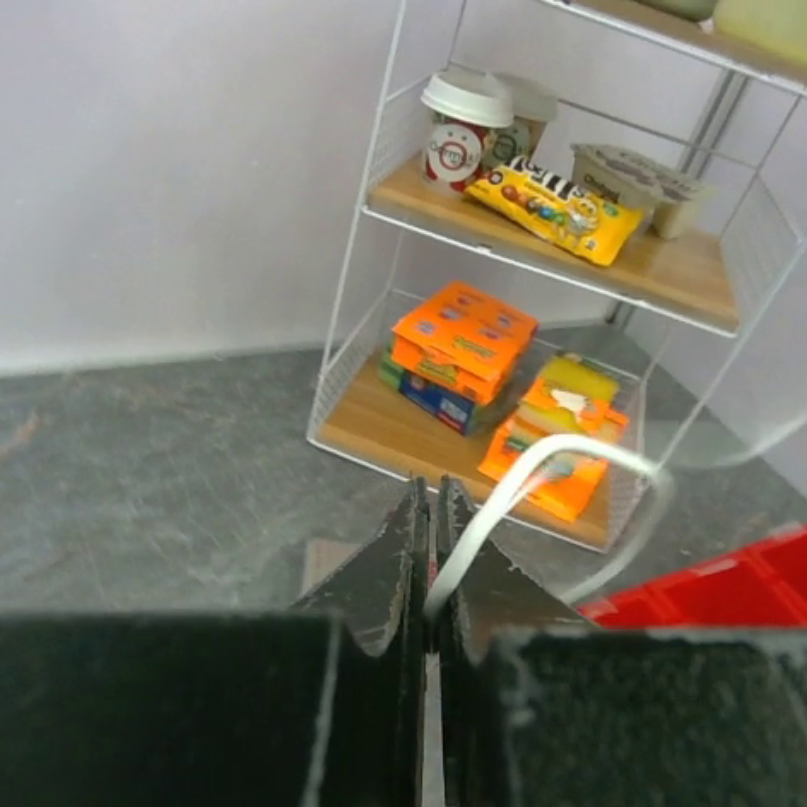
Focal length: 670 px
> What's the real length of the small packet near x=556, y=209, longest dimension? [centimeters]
Roughly 11.5 centimeters.
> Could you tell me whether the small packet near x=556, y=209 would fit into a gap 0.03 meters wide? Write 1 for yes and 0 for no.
0
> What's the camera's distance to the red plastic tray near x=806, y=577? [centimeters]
Roughly 61.7 centimeters.
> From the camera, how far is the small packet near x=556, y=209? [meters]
Roughly 0.500 meters.
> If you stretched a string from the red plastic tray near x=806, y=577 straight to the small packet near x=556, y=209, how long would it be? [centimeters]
Roughly 41.2 centimeters.
